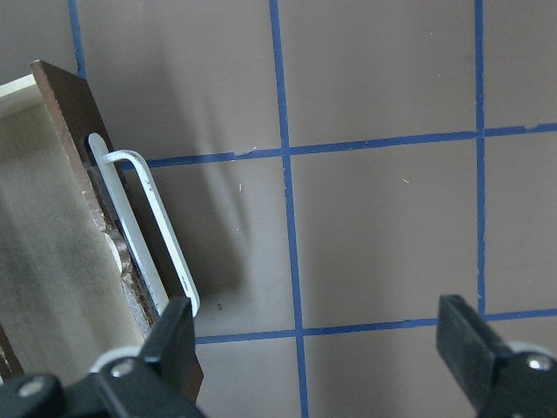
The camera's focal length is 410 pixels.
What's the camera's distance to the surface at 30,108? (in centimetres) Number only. 36.6
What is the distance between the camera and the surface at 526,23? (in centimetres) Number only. 47.1
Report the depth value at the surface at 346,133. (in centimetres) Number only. 49.1
